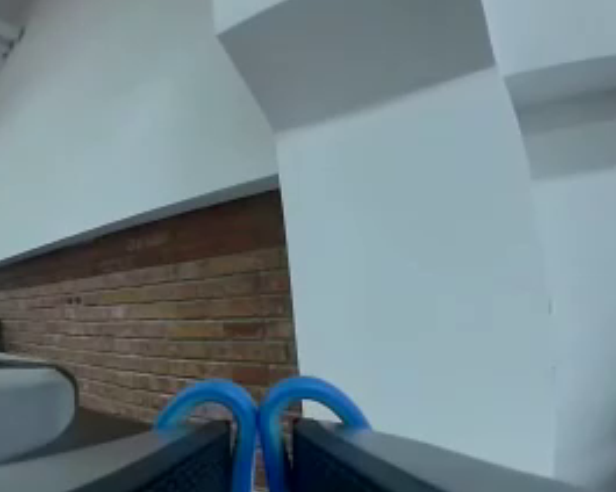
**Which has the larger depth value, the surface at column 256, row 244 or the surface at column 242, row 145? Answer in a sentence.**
The surface at column 256, row 244 sits farther back.

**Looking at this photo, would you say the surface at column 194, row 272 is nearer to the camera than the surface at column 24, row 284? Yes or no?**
Yes

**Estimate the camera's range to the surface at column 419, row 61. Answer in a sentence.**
Its depth is about 52.7 centimetres.

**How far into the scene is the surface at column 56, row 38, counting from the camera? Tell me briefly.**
126.7 centimetres, roughly.

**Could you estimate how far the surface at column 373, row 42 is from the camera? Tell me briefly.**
Around 51.9 centimetres.

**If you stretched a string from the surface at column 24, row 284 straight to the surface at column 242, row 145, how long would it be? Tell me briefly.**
Estimated: 153.6 centimetres.

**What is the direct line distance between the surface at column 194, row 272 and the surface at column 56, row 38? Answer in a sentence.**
That's roughly 139.7 centimetres.

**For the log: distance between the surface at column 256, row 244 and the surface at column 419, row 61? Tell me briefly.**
Around 57.7 centimetres.

